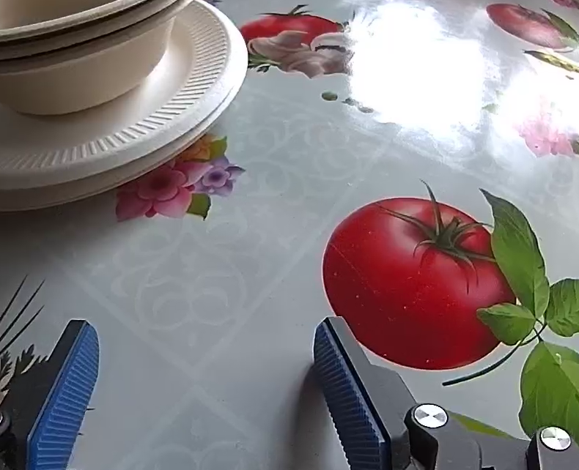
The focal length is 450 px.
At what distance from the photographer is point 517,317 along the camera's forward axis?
0.448 ft

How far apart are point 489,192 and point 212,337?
4.78 inches

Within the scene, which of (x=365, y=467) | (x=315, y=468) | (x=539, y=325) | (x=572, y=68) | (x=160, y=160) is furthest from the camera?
(x=572, y=68)

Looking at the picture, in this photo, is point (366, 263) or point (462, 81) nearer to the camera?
point (366, 263)

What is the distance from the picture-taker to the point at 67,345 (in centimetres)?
9.7

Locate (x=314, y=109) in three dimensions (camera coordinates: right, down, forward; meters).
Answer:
(0.013, -0.057, 0.202)

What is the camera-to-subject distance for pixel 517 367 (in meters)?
0.126

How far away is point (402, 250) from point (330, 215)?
0.029 meters

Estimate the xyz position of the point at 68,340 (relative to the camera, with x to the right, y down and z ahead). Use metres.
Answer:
(-0.053, 0.027, 0.099)

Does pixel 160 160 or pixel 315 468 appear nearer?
pixel 315 468

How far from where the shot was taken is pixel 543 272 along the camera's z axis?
0.147 metres

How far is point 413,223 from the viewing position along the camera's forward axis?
161 mm

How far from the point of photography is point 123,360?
0.410ft

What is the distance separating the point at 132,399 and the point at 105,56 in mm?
120

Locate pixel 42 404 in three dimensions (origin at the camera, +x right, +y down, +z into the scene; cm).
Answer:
(-4.7, 3.5, 7.5)

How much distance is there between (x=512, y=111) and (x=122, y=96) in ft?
0.634

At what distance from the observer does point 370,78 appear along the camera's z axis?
0.219m

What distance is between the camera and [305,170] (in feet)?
0.581

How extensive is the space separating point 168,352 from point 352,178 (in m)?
0.094

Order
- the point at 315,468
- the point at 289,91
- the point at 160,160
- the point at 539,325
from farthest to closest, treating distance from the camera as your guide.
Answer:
the point at 289,91
the point at 160,160
the point at 539,325
the point at 315,468

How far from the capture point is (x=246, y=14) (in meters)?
0.268

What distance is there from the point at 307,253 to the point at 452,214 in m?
0.059

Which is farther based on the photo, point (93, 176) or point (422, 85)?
point (422, 85)
